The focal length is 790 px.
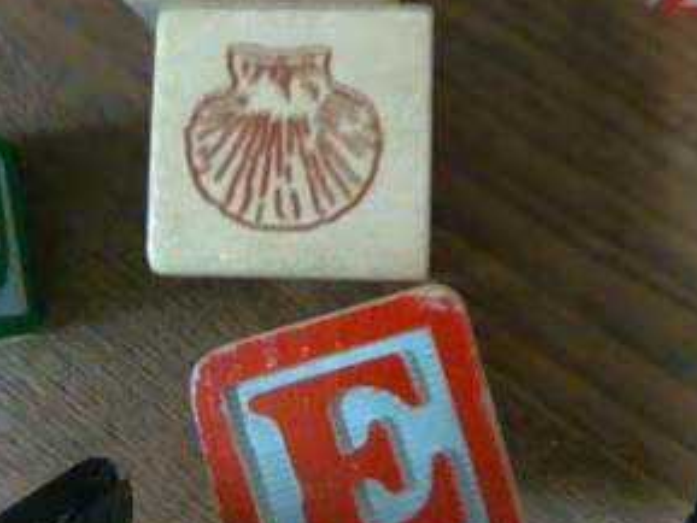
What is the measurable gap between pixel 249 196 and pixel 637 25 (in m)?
0.069

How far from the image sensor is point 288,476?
3.31 inches

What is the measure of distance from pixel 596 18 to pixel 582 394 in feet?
0.188

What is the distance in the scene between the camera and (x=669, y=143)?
0.378 ft

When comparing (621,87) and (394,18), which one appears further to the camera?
(621,87)

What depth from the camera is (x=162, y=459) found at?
0.389ft

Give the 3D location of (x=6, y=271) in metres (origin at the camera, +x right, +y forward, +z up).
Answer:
(-0.047, 0.112, -0.001)

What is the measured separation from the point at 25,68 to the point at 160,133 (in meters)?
0.047

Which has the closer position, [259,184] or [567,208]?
[259,184]

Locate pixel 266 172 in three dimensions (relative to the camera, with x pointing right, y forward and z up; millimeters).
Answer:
(-9, 87, 10)

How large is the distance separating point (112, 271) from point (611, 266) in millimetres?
75

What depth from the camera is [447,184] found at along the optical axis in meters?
0.117

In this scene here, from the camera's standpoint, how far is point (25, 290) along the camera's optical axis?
11.7 centimetres

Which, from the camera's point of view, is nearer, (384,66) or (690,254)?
(384,66)

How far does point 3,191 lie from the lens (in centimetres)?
11.5

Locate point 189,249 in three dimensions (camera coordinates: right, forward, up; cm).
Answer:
(-1.7, 8.8, 0.1)

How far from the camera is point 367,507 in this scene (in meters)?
0.083

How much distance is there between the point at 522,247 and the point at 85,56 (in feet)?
0.239

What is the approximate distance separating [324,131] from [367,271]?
0.053ft

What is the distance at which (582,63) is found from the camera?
0.382 feet

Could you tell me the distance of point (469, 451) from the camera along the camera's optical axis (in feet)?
0.270
